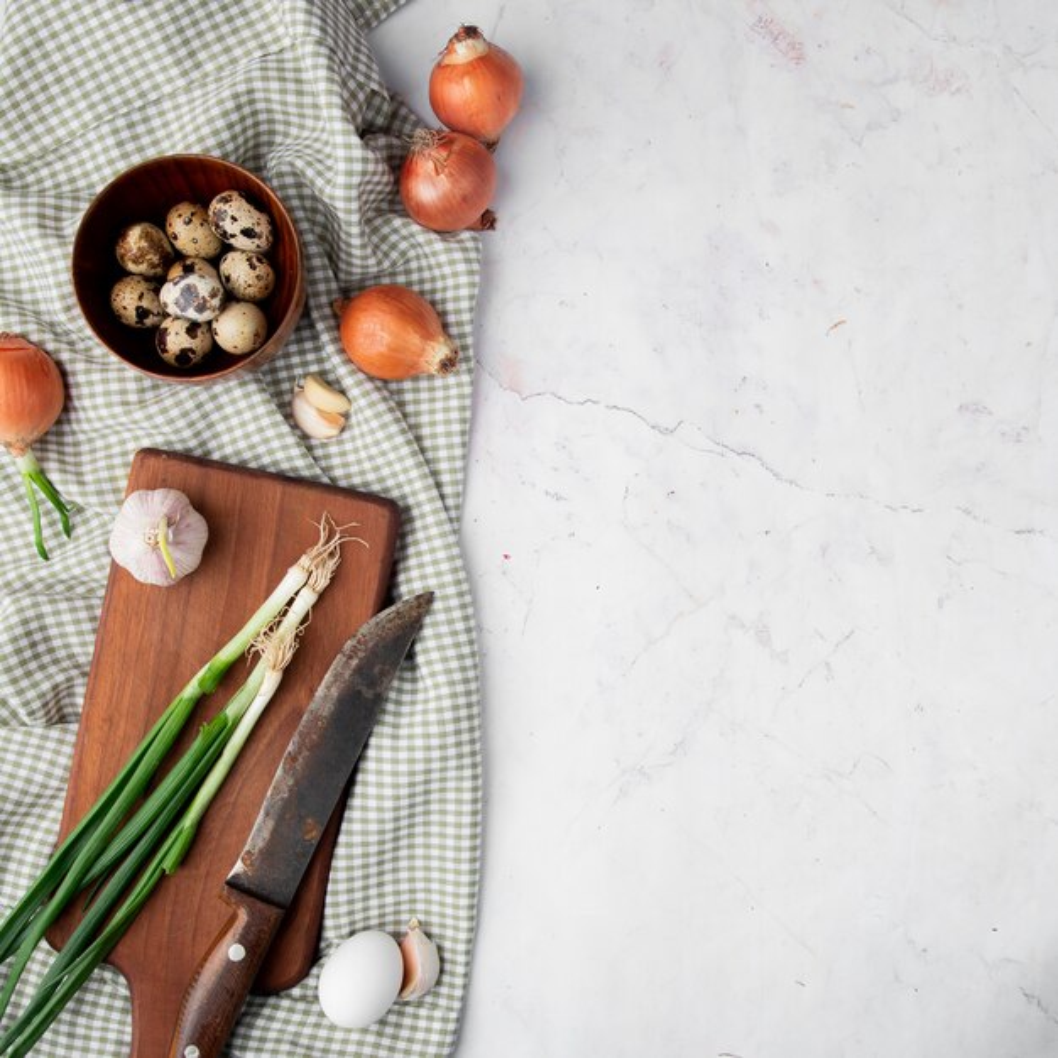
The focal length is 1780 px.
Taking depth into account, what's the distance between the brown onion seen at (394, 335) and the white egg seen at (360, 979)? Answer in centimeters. 35.5
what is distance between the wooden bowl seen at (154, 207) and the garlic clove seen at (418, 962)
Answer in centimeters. 44.9
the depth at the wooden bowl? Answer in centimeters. 99.5
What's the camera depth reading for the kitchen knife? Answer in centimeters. 98.9
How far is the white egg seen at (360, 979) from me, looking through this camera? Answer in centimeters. 97.1
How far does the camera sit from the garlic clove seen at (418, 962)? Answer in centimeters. 100.3
